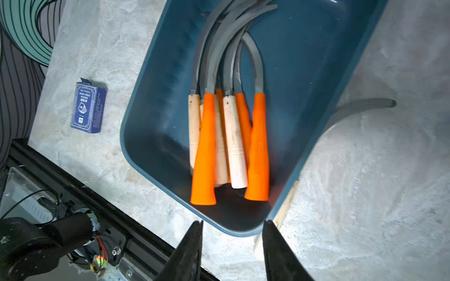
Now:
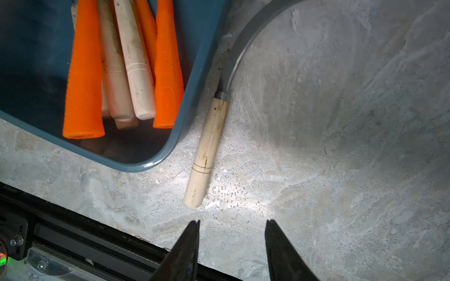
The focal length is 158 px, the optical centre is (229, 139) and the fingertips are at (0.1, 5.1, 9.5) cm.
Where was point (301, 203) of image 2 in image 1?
[356, 276]
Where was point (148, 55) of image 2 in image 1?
[243, 140]
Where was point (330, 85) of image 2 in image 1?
[392, 179]
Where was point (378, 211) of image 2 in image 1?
out of view
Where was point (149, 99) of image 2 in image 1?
[244, 177]
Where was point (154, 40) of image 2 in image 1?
[249, 130]
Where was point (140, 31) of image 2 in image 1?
[239, 122]
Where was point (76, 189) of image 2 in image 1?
[163, 220]
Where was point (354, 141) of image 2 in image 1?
[413, 232]
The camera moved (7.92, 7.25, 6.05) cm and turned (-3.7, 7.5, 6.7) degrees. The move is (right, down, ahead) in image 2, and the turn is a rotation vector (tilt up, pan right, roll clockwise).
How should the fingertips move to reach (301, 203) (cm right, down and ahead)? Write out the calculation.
Match in image 1: (356, 276)
Lens distortion: small, but non-square pixels can throw off triangulation
Estimated depth ≈ 20.2 cm
Right of the camera ≈ 9.3 cm
Down from the camera ≈ 7.6 cm
From the fingertips = (right, down, depth) - fingertips = (9.3, 7.6, 20.2) - (0.1, 5.1, 9.5) = (9.2, 2.5, 10.7) cm
Would the fingertips close on that exact spot? no
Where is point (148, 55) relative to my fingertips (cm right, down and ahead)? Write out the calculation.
Match in image 1: (243, 140)
Lens distortion: small, but non-square pixels can throw off triangulation
Estimated depth ≈ 18.4 cm
Right of the camera ≈ -9.5 cm
Down from the camera ≈ -9.1 cm
From the fingertips = (right, down, depth) - fingertips = (-9.5, -9.1, 18.4) - (0.1, 5.1, 9.5) = (-9.6, -14.2, 8.9) cm
Would the fingertips close on that exact spot? no
